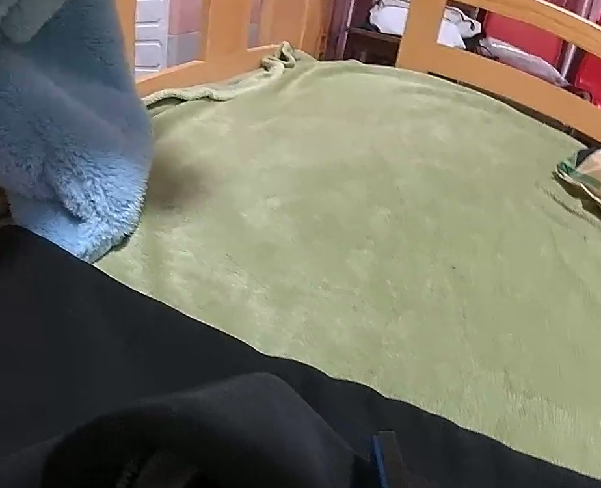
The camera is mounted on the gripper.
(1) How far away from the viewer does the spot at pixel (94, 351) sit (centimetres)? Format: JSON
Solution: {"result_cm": 17}
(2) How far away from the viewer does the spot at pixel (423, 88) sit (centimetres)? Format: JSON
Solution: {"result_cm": 62}
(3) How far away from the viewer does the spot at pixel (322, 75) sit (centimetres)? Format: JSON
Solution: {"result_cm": 63}
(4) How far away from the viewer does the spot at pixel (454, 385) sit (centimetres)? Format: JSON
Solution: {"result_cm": 19}
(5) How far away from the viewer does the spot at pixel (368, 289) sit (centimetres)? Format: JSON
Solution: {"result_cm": 24}
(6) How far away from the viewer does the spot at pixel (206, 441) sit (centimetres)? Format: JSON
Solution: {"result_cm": 7}
